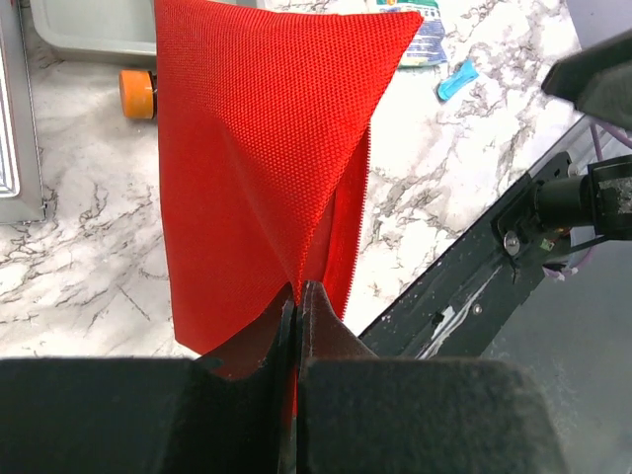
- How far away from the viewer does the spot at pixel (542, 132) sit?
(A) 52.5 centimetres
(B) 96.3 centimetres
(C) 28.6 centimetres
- (A)
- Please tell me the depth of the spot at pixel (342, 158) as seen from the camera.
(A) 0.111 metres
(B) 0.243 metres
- (A)
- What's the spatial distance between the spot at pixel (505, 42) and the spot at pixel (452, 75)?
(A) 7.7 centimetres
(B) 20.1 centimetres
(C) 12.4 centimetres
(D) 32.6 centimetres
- (C)
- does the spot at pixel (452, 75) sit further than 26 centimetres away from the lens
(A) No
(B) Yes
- (B)
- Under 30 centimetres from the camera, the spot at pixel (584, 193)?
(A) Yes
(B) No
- (B)
